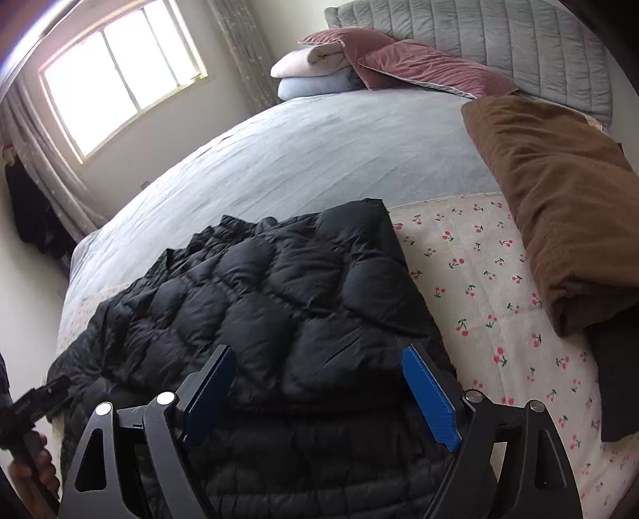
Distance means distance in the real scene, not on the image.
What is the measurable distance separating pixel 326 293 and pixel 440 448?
0.480 feet

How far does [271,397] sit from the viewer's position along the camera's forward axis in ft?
0.509

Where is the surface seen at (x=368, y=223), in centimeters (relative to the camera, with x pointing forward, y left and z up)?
(23.4, -5.0, 5.4)

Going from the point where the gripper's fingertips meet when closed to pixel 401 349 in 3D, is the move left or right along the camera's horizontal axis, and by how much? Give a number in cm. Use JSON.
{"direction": "right", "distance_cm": 5.6}

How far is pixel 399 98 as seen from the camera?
0.686 meters

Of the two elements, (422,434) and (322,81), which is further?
(322,81)

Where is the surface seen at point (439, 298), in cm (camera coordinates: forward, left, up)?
(20.4, -11.1, -1.8)

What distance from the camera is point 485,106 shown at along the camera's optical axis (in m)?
0.312

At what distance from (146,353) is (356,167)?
0.420 m

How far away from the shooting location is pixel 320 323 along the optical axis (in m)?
0.184

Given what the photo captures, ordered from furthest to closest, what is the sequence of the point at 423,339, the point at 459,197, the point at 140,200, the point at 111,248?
the point at 140,200 → the point at 111,248 → the point at 459,197 → the point at 423,339

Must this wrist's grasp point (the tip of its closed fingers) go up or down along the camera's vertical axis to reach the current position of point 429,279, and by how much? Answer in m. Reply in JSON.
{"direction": "up", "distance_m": 0.036}

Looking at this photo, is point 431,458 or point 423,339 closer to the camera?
point 431,458

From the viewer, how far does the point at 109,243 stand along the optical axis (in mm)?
635

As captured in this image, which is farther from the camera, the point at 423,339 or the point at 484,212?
the point at 484,212

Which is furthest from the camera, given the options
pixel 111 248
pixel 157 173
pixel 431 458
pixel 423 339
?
pixel 157 173

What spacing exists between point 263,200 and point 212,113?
75.75 inches

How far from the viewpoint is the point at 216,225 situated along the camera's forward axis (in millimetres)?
407

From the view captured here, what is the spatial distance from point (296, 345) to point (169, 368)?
128 millimetres

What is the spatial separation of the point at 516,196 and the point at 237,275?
32.0cm

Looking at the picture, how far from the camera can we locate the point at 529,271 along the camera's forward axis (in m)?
0.183

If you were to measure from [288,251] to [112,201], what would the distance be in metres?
2.122

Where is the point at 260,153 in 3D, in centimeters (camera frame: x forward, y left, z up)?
(60.2, 15.6, 34.3)

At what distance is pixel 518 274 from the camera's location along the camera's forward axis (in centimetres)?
18.7

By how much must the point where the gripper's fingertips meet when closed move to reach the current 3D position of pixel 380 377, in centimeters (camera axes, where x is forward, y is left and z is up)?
(1.7, -4.0, -2.8)

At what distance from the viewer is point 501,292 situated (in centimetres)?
18.4

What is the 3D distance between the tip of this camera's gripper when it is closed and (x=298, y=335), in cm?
5.5
